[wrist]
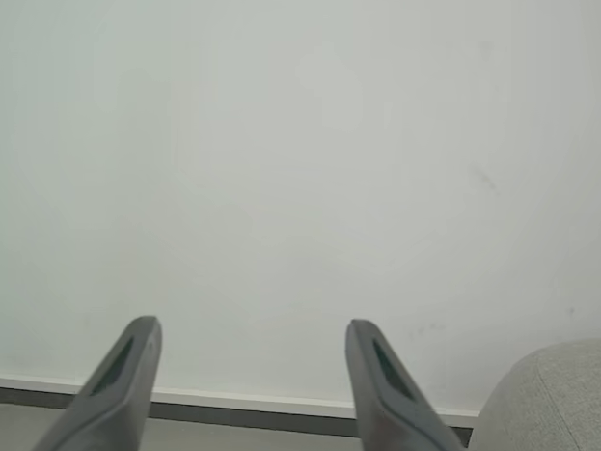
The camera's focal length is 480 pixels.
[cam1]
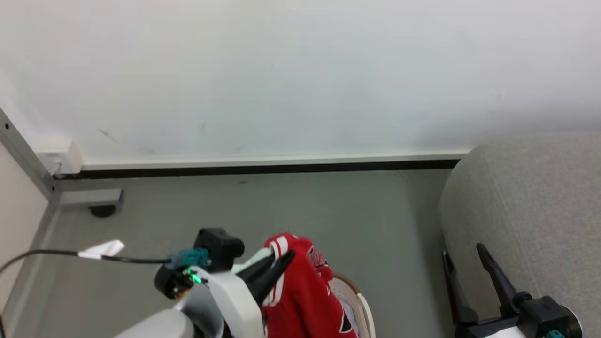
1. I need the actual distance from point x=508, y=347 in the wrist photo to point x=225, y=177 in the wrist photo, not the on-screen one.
A string stretched from point x=508, y=347 in the wrist photo to point x=225, y=177 in the wrist photo would measure 0.477 m.
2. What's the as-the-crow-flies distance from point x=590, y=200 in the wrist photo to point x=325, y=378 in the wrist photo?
In the real scene, point x=590, y=200 in the wrist photo and point x=325, y=378 in the wrist photo are separated by 0.441 m, point to point.
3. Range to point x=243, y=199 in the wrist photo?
The distance between the lens and point x=243, y=199 in the wrist photo is 0.686 m.
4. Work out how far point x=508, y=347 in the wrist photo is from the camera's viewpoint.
The distance from the camera to point x=508, y=347 in the wrist photo comes out to 0.688 m.
